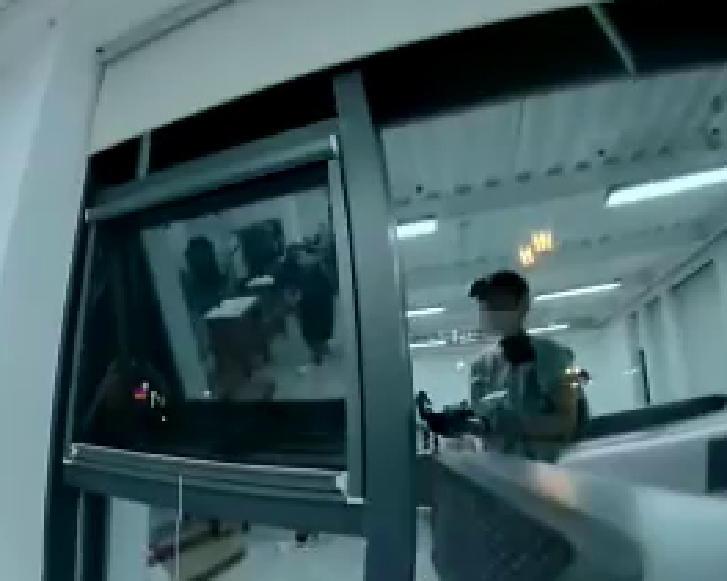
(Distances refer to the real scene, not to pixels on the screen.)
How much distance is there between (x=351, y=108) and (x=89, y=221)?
0.870 meters

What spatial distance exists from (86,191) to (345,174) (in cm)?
87.3

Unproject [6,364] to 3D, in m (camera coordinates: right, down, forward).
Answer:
(-0.886, 0.218, 0.790)

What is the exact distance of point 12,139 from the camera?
0.940 m

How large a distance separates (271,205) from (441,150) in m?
2.131

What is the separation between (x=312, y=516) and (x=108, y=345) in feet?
2.388

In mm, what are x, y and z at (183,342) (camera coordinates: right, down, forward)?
(-447, 141, 985)

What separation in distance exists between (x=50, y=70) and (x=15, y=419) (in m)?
1.154

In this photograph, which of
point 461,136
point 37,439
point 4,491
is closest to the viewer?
point 4,491

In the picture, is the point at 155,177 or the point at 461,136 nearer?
the point at 155,177

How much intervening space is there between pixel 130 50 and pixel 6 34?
62.9cm

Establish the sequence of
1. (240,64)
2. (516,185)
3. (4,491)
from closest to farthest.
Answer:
(4,491) < (240,64) < (516,185)

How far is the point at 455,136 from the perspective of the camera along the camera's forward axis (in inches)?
107.74

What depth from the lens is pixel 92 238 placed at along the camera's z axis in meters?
1.089

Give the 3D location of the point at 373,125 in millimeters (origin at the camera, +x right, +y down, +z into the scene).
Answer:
(39, -387, 977)

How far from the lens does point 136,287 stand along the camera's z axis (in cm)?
105.2

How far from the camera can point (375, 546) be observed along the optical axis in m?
0.737

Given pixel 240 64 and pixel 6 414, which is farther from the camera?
pixel 240 64

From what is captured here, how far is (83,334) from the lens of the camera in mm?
1014

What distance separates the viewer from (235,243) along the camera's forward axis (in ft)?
3.351

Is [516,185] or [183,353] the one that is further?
[516,185]

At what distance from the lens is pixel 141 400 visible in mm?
963

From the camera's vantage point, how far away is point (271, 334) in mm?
946
